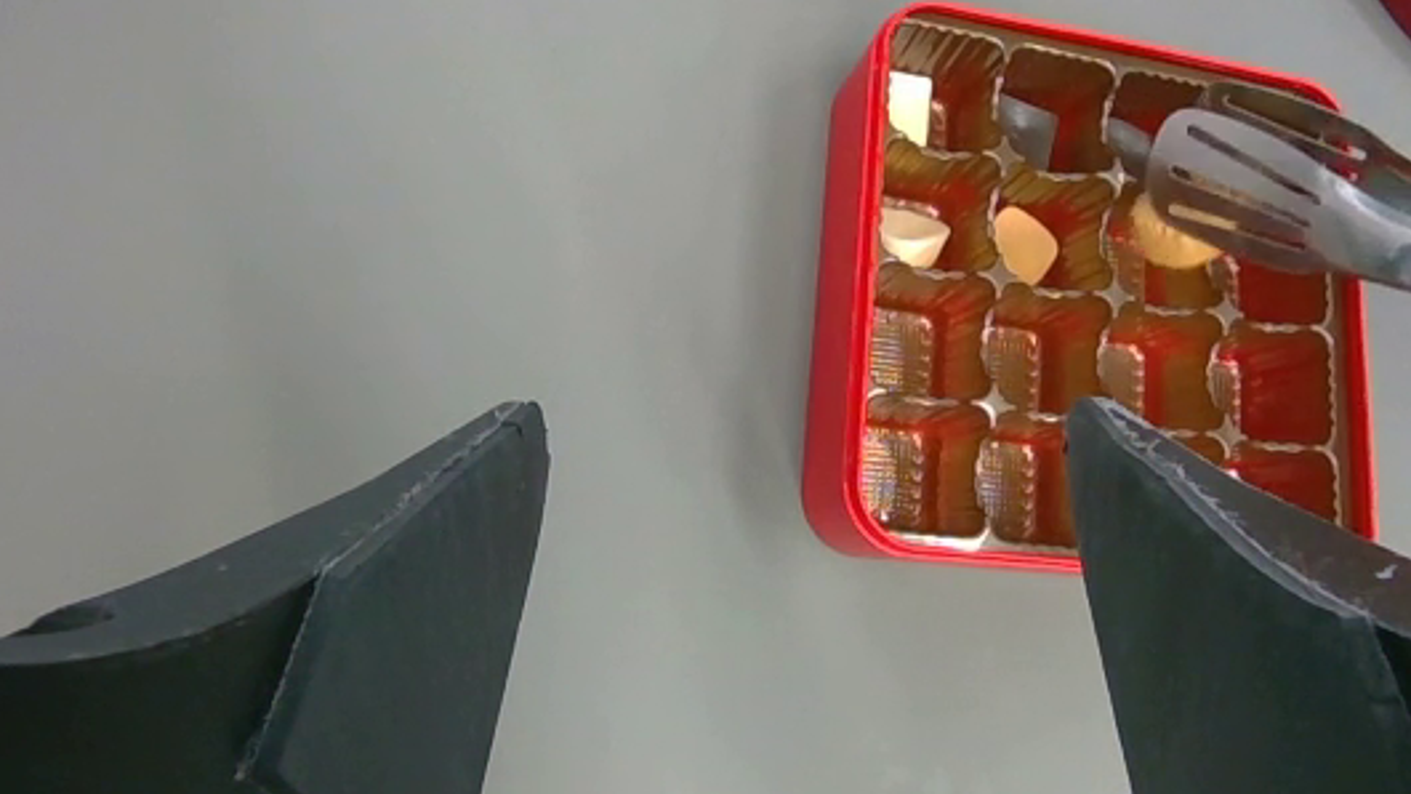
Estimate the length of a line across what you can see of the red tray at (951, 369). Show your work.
Physical span ≈ 19.3 cm
Edge pixels: (821, 273), (1362, 315)
Span in the image = √((1362 − 821)² + (315 − 273)²) = 543 px
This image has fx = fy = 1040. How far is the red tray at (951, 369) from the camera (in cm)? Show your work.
Distance = focal length × physical span / span in the image = 1040 × 19.3 / 543 = 37.0 cm
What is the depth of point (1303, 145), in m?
0.303
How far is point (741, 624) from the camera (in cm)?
34.4
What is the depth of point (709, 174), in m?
0.377
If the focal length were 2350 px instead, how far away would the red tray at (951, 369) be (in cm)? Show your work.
Distance = focal length × physical span / span in the image = 2350 × 19.3 / 543 = 83.5 cm
